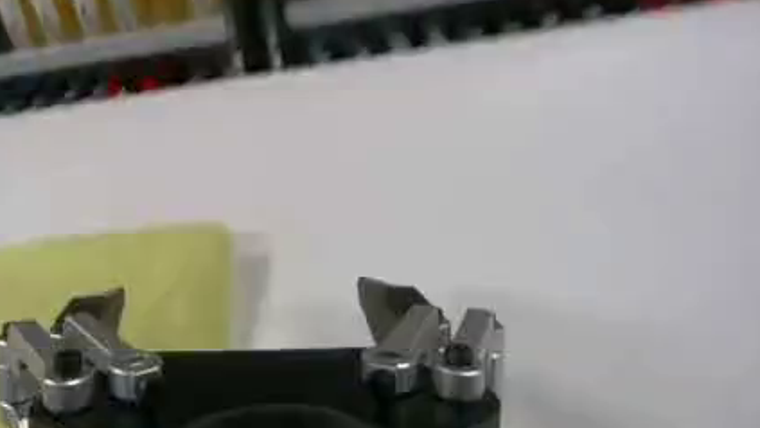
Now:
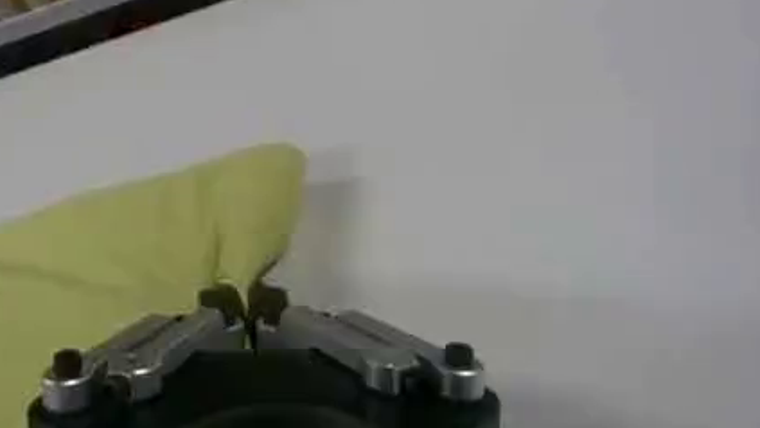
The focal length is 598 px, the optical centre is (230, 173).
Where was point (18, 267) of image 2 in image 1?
[14, 288]
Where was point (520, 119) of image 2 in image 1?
[448, 229]
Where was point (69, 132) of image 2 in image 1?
[72, 175]
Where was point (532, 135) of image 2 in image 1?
[455, 244]
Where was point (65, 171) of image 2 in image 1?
[65, 210]
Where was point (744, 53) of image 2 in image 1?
[627, 204]
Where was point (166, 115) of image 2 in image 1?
[160, 175]
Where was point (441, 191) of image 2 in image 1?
[374, 278]
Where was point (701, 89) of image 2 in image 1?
[589, 228]
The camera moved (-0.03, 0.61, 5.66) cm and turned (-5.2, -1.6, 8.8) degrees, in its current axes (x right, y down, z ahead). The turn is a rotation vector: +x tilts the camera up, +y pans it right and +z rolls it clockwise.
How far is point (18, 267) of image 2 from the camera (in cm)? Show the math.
In image 1: (14, 288)
Lens distortion: small
Corrected for the turn = (14, 288) rotated by (5.2, 1.6, -8.8) degrees = (51, 261)
Parallax in x = 51 − 18 = 33 px
Pixels from centre = 51 − 230 = -179 px
Depth = (focal length × move right − pixels from centre × move ahead) / parallax = (598 × (-0.03) − (-179) × 5.66) / 33 = (-17.94 − (-1013.14)) / 33 = 995.2 / 33 = 30.2 cm
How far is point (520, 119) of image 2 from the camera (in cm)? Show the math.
In image 1: (448, 229)
Lens distortion: small
Corrected for the turn = (448, 229) rotated by (5.2, 1.6, -8.8) degrees = (469, 140)
Parallax in x = 469 − 520 = -51 px
Pixels from centre = 469 − 230 = 239 px
Depth = (focal length × move right − pixels from centre × move ahead) / parallax = (598 × (-0.03) − 239 × 5.66) / (-51) = (-17.94 − 1352.74) / (-51) = -1370.68 / (-51) = 26.9 cm
